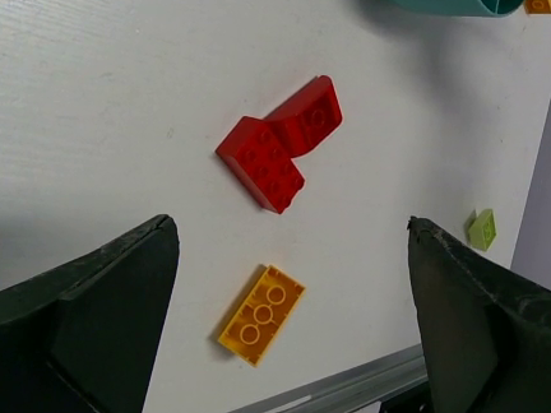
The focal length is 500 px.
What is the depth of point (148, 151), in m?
0.283
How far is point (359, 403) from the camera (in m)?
0.515
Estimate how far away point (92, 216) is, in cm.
26.6
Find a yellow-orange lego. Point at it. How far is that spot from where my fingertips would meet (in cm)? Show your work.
Where the fingertips would meet: pixel (291, 228), depth ≈ 14.9 cm
Yellow-orange lego: pixel (260, 316), depth ≈ 35.3 cm
Ahead = object depth − fingertip depth = 35.3 − 14.9 = 20.4 cm
Right of the fingertips ≈ -2.9 cm
Down from the fingertips ≈ 8.5 cm
Total distance = √(ahead² + right² + down²) = √(20.4² + (-2.9)² + 8.5²) = 22.3 cm
